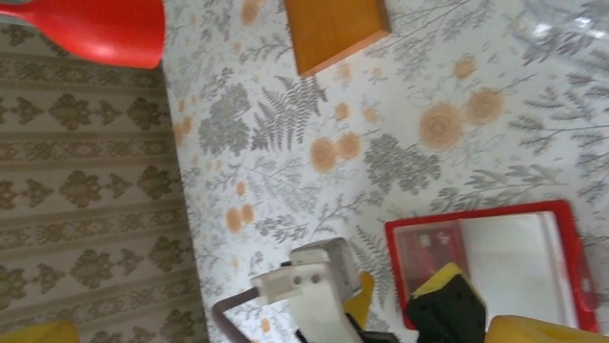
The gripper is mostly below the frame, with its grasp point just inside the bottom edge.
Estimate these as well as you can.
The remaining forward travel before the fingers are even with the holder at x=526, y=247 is 7.7 inches.
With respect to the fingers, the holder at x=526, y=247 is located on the right.
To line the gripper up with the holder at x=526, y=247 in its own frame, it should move 7.7 inches to the right and 4.3 inches down.
